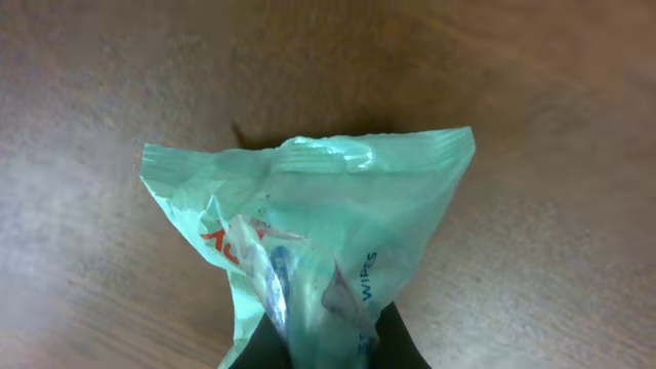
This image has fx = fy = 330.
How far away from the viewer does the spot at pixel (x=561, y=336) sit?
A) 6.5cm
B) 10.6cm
B
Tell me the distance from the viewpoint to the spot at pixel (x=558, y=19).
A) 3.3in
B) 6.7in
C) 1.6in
A
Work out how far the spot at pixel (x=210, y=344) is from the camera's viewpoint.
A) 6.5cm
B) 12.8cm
B
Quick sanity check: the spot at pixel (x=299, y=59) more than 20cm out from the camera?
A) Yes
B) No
B
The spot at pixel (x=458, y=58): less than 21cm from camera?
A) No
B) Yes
B
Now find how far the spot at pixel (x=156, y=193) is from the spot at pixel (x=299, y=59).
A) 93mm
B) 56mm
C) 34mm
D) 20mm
B
